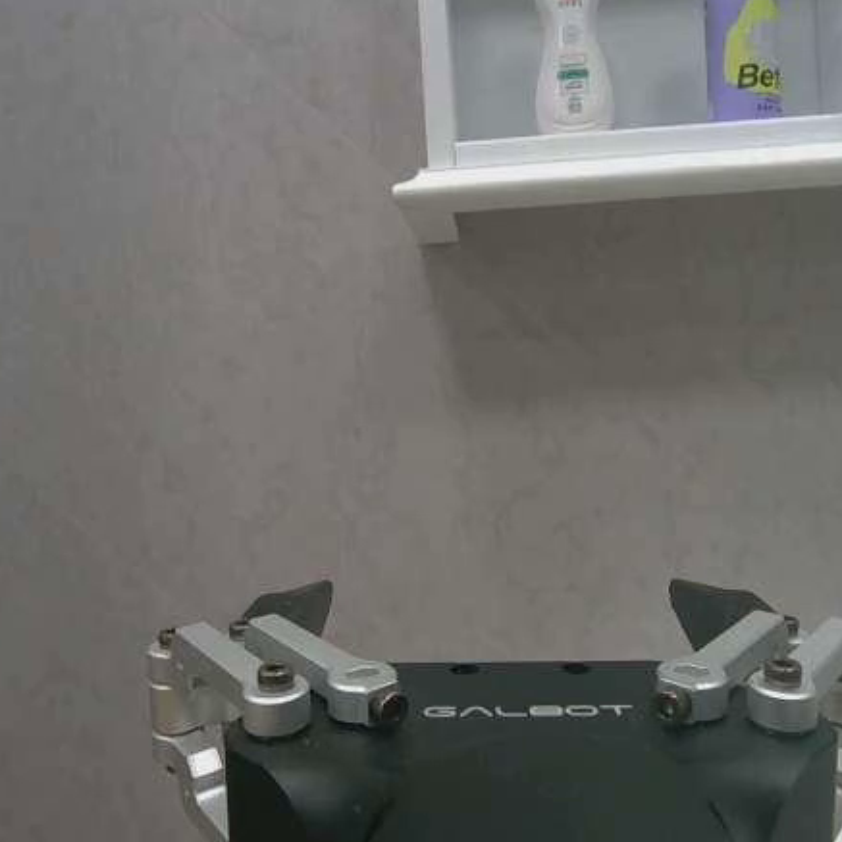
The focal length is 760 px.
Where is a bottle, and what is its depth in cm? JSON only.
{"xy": [740, 22], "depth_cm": 45.9}
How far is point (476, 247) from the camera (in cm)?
56.8
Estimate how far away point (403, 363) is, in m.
0.575
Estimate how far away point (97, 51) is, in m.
0.570
